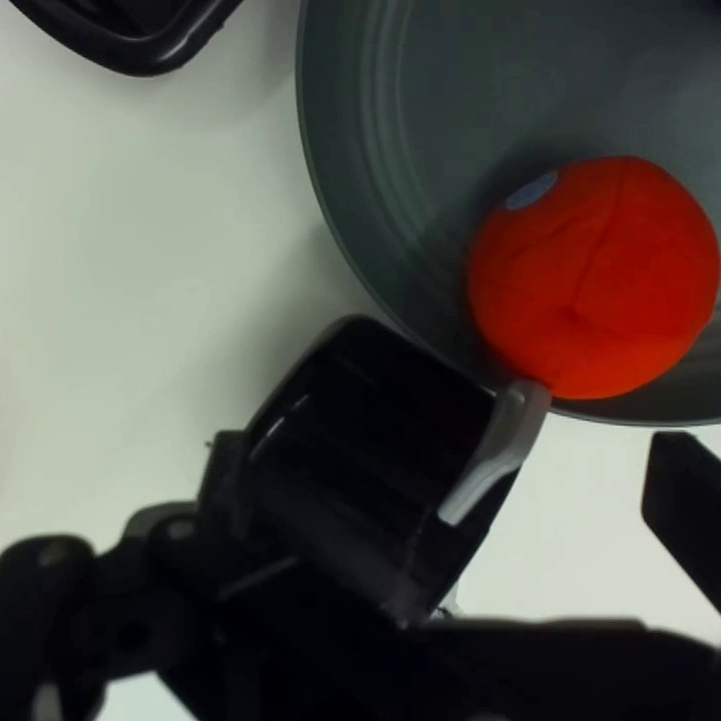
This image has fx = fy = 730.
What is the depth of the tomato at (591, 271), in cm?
23.4
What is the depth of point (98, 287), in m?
0.354
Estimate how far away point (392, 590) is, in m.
0.228
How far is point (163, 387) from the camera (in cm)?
36.1
